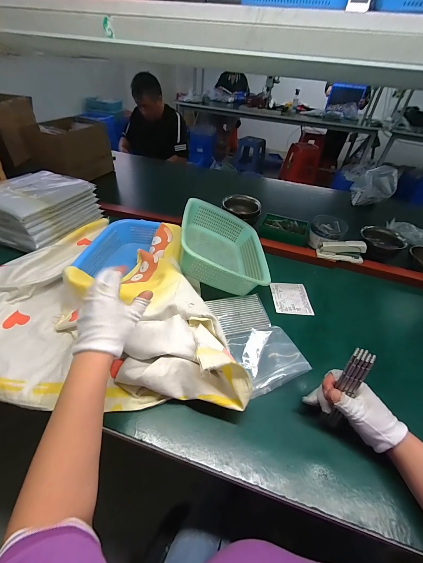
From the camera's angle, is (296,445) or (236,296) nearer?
(296,445)

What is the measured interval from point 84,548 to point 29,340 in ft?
1.201

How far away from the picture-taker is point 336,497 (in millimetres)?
319

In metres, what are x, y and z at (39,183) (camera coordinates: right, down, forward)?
(-0.484, -0.276, 0.708)

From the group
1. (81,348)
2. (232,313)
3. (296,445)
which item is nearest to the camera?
(81,348)

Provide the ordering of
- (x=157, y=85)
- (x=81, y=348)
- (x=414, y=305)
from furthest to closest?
(x=157, y=85) → (x=414, y=305) → (x=81, y=348)

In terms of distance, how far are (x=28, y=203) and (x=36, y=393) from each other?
1.529 ft

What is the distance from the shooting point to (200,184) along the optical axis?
2467 mm

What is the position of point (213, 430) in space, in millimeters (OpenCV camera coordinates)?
(4, 234, 382)

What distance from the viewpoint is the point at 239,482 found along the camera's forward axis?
330 millimetres

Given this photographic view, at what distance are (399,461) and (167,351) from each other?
36.1 cm

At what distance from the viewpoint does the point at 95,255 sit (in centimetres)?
61.0

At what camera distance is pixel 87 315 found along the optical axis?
34.9 centimetres

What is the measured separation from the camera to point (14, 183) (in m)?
0.687

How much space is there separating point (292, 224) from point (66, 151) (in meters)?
0.823

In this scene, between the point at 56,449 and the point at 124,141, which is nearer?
the point at 56,449

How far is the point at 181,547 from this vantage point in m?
0.433

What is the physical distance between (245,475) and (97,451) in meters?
0.207

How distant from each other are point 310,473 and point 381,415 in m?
0.128

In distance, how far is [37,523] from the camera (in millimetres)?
230

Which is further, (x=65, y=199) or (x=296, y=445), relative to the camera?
(x=65, y=199)

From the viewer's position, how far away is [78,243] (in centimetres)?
72.6

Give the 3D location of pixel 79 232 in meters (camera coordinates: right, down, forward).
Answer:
(-0.382, -0.144, 0.726)
